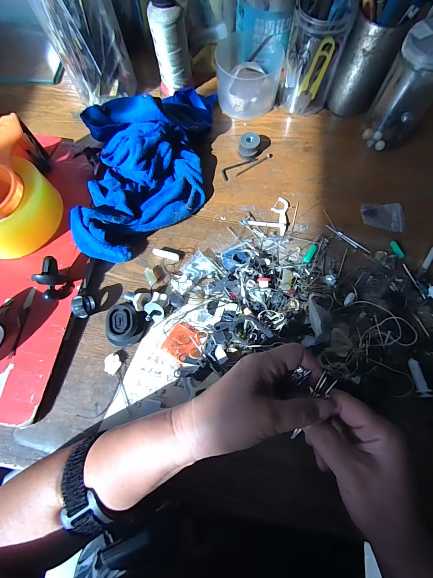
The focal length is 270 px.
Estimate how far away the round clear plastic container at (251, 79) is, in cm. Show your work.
Edge pixels: (247, 33), (247, 120)
True span ≈ 13.2 cm
Span in the image = 120 − 33 = 87 px
Distance = focal length × true span ÷ span in the image = 270 × 13.2 ÷ 87 = 41.0 cm
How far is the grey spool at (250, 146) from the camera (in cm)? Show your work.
Edge pixels: (249, 132), (249, 160)
True span ≈ 4.2 cm
Span in the image = 160 − 132 = 28 px
Distance = focal length × true span ÷ span in the image = 270 × 4.2 ÷ 28 = 40.5 cm
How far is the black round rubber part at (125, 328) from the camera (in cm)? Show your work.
Edge pixels: (125, 302), (125, 347)
True span ≈ 5.2 cm
Span in the image = 347 − 302 = 45 px
Distance = focal length × true span ÷ span in the image = 270 × 5.2 ÷ 45 = 31.2 cm
